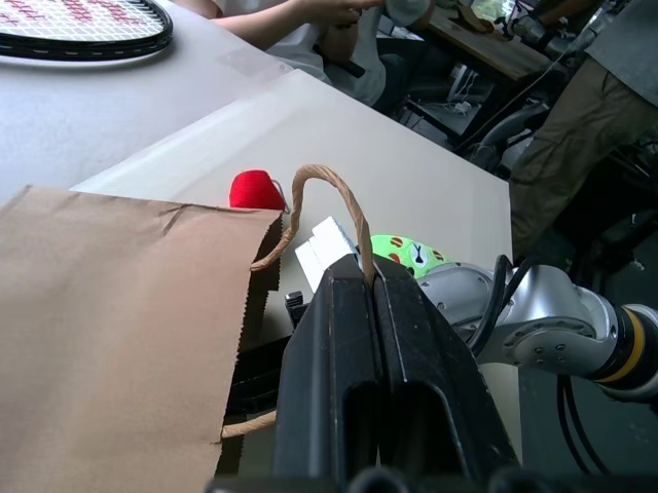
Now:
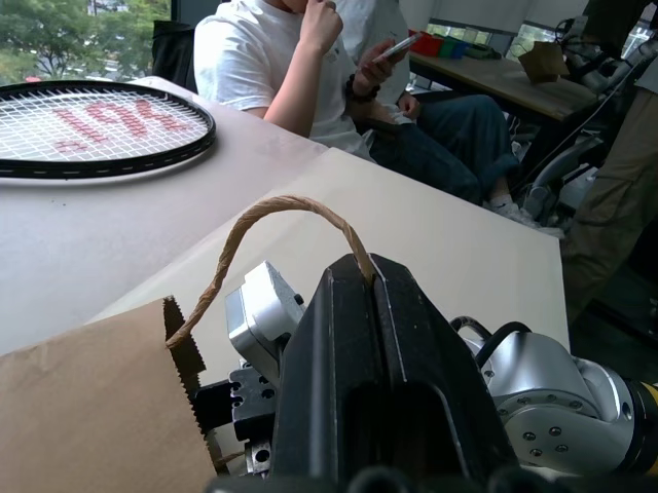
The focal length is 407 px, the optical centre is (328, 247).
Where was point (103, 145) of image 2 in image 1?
[39, 23]
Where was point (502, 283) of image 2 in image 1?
[458, 217]
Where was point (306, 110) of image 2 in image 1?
[270, 28]
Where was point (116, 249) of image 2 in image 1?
[62, 137]
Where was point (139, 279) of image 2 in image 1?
[91, 172]
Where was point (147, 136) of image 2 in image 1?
[93, 22]
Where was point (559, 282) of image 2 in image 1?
[508, 222]
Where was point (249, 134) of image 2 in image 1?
[209, 41]
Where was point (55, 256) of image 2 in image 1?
out of view
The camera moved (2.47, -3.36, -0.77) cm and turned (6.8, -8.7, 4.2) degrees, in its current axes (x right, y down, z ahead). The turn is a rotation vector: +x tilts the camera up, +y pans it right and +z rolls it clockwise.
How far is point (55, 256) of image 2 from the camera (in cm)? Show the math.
Same point in image 1: out of view, so can't triangulate
Depth ≈ 32.0 cm
